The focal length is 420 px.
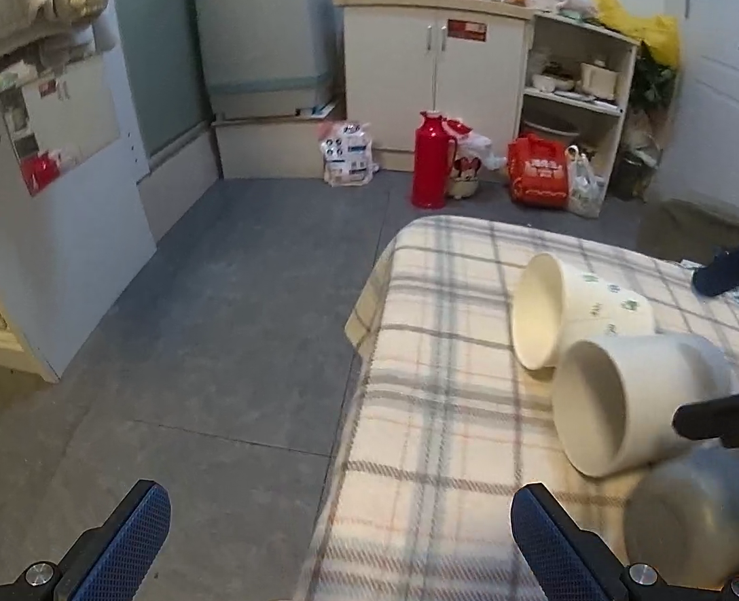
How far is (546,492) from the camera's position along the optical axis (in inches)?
3.72

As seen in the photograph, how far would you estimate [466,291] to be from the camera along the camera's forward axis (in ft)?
1.023

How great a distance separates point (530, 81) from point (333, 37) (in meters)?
0.833

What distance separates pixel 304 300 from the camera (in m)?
1.100

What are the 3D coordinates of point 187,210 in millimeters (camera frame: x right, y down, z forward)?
(-712, -380, 1540)

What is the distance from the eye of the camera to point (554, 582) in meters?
0.073

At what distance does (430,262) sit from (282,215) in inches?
47.72

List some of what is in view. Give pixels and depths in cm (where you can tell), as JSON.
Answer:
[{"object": "leaf-printed cup", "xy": [579, 308], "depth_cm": 21.9}, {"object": "plaid tablecloth", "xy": [422, 445], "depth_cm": 21.1}, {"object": "plain white cup", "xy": [626, 397], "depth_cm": 15.9}, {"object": "grey cup", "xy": [701, 513]}]

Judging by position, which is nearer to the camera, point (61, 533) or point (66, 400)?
point (61, 533)

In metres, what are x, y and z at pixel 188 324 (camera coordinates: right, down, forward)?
(-0.473, 0.053, 1.028)

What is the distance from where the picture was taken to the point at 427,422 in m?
0.222

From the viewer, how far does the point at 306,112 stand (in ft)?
5.116

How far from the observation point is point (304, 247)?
1303 mm

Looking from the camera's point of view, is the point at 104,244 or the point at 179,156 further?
the point at 179,156

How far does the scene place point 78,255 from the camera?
932 mm

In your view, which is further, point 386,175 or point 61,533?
point 386,175

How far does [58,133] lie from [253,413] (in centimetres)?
87.4

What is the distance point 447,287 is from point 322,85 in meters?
1.521
